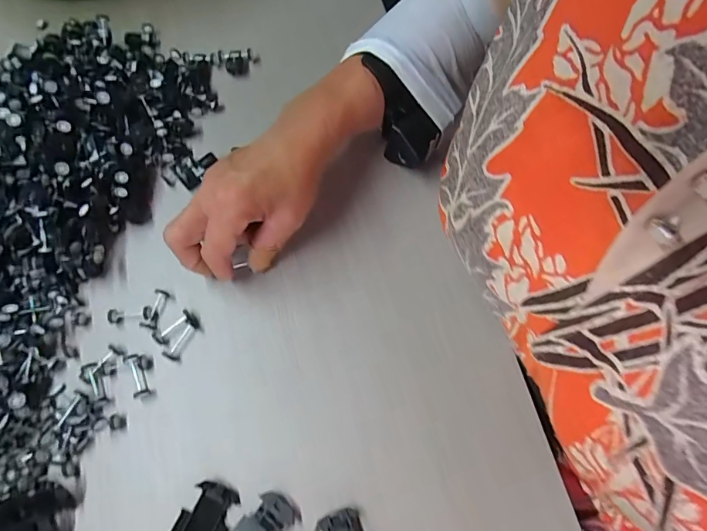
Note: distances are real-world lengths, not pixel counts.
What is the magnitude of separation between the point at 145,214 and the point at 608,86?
13.46 inches

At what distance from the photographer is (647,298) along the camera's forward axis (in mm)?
181

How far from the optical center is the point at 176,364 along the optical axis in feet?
1.075

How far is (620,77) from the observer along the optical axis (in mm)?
178

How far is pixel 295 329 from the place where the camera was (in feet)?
1.125

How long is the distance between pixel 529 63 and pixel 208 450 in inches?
11.74

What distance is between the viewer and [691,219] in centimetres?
15.9

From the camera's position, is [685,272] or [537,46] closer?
[685,272]

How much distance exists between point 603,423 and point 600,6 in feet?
0.592

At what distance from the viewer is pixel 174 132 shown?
1.313 ft

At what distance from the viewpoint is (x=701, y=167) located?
0.147 m

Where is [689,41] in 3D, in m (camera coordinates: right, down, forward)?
(0.116, -0.077, 0.156)

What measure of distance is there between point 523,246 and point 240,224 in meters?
0.177

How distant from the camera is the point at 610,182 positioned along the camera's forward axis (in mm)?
185

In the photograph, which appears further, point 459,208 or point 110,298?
point 110,298

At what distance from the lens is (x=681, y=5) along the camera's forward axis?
0.157 meters

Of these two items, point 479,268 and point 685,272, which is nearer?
point 685,272

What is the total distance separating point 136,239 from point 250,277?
4.13 inches

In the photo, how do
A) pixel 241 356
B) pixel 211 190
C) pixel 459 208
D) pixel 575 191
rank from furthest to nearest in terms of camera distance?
pixel 241 356 → pixel 211 190 → pixel 459 208 → pixel 575 191

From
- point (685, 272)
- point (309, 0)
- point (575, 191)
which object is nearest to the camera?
point (685, 272)

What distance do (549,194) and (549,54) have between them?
0.213ft

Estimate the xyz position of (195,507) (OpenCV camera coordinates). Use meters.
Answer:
(-0.099, 0.151, 0.282)

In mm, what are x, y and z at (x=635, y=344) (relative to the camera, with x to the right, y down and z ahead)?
(117, 33, 188)
